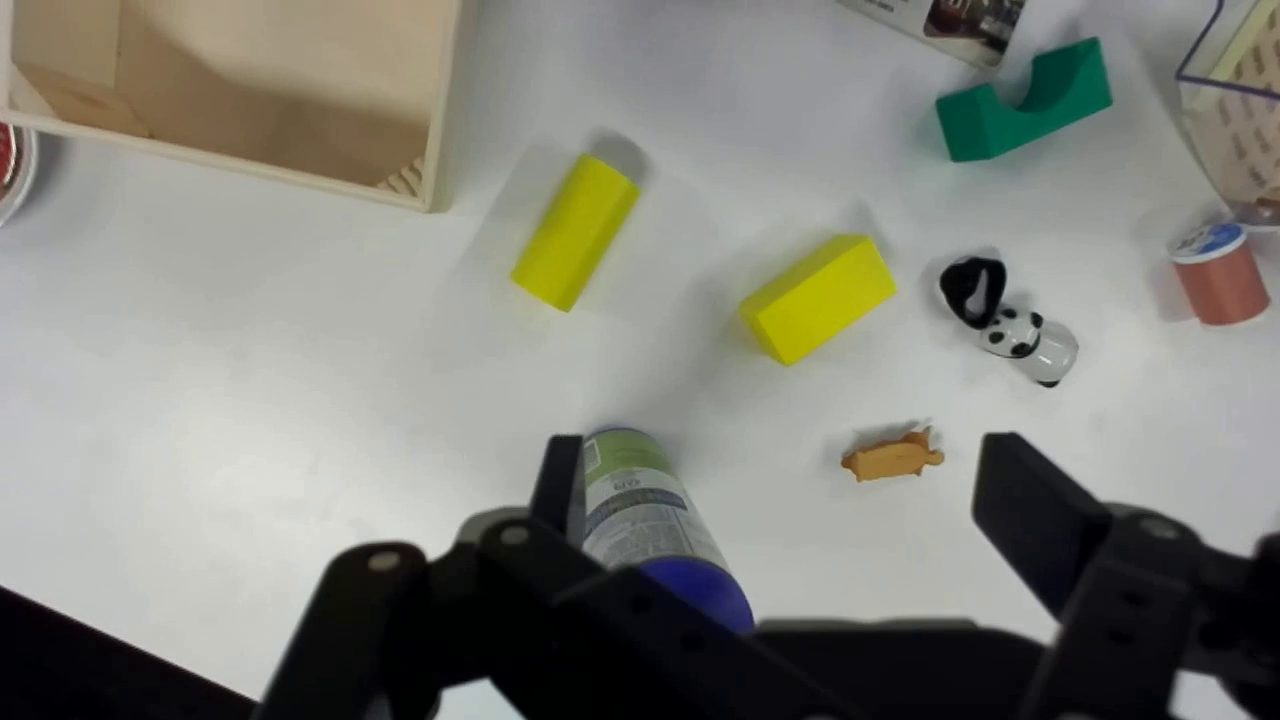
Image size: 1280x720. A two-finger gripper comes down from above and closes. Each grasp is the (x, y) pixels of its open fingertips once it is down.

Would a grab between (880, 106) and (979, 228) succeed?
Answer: No

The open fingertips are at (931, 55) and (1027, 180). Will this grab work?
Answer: Yes

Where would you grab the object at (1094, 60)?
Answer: [[1004, 82], [1023, 161]]

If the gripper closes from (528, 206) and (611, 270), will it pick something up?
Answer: Yes

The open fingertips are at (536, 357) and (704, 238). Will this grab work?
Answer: No

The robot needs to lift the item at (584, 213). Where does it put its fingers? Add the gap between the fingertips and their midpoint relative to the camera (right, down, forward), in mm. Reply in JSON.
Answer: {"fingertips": [[522, 200], [625, 265]], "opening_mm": 50, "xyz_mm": [-30, -56, 308]}

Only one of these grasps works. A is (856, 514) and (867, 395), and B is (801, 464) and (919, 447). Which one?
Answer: A

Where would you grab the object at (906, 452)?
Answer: [[884, 417], [890, 487]]

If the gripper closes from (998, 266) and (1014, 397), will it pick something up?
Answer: No

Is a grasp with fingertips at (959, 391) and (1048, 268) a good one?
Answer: Yes

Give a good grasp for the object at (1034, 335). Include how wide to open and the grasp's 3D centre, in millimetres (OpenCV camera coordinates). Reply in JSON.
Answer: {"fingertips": [[970, 367], [1035, 291]], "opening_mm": 46, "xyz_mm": [170, -17, 350]}

